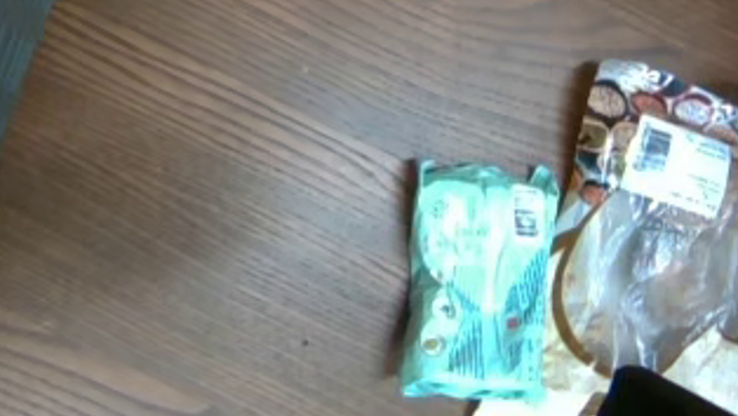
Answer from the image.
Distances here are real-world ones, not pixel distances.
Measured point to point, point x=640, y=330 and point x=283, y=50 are 24 cm apart.
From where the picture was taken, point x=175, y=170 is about 40 cm away.
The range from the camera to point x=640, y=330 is 43 cm.
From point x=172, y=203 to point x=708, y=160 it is 27 cm.
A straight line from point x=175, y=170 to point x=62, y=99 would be 7 cm long.
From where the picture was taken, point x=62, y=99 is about 38 cm away.
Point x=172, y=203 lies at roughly 40 cm from the camera.
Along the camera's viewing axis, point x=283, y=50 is 40 cm out.
